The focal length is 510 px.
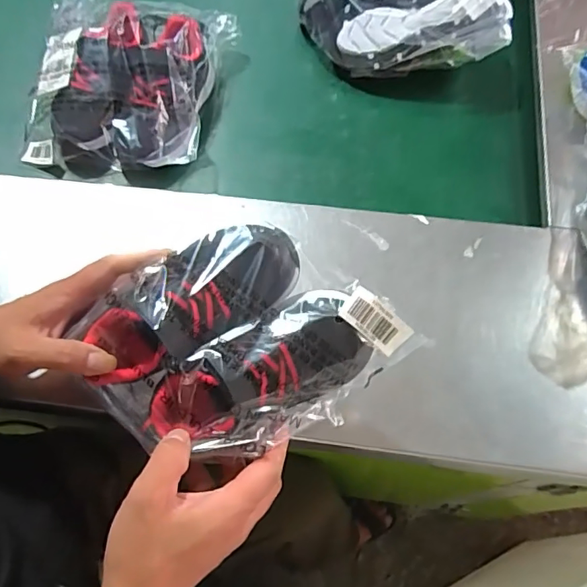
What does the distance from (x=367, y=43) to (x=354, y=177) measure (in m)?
0.164

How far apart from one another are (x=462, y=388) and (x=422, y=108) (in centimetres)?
36.1

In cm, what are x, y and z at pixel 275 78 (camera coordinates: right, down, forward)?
(-2.5, -26.7, 67.6)

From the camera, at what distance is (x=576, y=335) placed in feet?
1.613

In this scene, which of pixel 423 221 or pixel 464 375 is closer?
pixel 464 375

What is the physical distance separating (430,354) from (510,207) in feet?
0.843

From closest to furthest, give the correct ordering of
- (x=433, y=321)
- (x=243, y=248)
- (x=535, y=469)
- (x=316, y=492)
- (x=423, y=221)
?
(x=243, y=248)
(x=535, y=469)
(x=433, y=321)
(x=423, y=221)
(x=316, y=492)

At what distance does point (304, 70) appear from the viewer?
68.2cm

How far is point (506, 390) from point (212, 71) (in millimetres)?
488

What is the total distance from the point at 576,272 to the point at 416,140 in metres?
0.230

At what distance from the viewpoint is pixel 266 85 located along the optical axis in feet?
2.204

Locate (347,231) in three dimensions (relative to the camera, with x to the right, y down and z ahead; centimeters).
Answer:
(5.3, -6.1, 53.1)

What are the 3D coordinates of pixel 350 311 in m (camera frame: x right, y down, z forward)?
(0.038, 0.013, 0.348)

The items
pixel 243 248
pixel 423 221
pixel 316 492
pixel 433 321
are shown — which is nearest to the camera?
pixel 243 248

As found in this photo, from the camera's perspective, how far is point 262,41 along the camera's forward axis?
698 millimetres

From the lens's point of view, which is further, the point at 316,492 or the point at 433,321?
the point at 316,492

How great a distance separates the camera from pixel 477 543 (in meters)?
1.006

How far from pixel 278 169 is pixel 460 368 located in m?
0.297

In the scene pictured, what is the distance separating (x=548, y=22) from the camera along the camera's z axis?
683mm

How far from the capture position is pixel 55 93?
57.2 cm

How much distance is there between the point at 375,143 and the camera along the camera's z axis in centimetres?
62.3

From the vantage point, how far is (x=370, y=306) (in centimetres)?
35.1

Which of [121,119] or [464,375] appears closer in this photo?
[464,375]
